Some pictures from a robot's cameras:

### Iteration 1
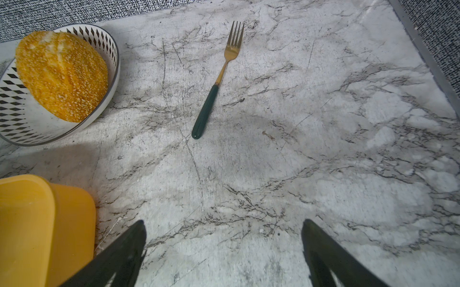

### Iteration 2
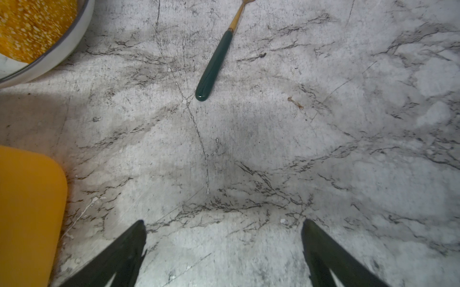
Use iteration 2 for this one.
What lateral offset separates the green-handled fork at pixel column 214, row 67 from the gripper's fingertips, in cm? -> 1.2 left
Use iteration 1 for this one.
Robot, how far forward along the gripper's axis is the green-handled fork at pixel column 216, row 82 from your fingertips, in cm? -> 20.4
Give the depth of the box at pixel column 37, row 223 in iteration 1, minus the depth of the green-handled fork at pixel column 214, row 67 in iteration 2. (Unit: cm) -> 3.9
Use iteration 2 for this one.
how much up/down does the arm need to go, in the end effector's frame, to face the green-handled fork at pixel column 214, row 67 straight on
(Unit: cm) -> 7.5 up
